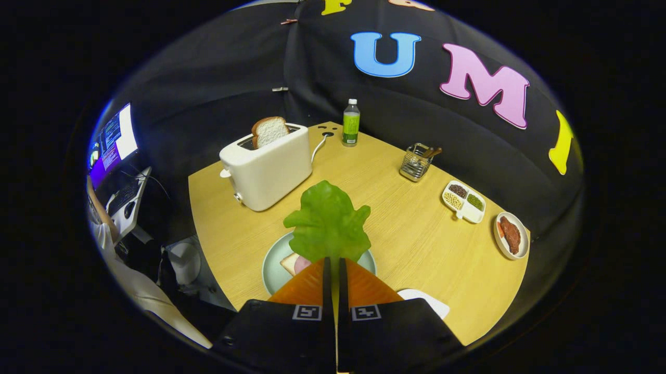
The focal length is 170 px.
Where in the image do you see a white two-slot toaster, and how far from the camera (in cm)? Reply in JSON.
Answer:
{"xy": [265, 169], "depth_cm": 31.9}

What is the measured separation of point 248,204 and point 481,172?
77.6cm

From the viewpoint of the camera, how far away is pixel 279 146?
323 mm

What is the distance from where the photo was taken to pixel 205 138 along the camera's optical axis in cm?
65.7

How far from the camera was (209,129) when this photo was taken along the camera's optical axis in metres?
0.649

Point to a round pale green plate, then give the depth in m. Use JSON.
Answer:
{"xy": [273, 263], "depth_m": 0.267}

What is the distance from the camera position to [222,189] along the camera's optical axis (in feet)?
1.419

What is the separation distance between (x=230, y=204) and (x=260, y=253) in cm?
19.3

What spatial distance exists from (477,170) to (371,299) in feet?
2.231

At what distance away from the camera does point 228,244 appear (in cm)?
30.9

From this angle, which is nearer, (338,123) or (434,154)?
(434,154)

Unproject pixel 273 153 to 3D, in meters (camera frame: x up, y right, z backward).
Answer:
(0.093, -0.129, -0.317)

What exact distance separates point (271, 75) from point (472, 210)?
3.980ft

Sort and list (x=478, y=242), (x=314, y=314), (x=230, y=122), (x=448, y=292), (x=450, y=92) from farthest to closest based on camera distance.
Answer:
1. (x=230, y=122)
2. (x=450, y=92)
3. (x=478, y=242)
4. (x=448, y=292)
5. (x=314, y=314)

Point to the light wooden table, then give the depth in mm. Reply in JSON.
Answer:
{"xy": [417, 238], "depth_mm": 348}

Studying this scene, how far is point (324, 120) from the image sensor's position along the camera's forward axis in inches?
34.73

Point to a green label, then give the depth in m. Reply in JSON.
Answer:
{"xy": [350, 122], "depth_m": 0.567}

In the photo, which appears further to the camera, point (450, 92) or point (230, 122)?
point (230, 122)

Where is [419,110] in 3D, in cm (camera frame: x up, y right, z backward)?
(36.6, 31.2, -52.8)

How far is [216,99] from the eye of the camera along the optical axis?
0.577 m

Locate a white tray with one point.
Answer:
(427,299)

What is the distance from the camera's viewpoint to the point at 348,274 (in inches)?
4.72
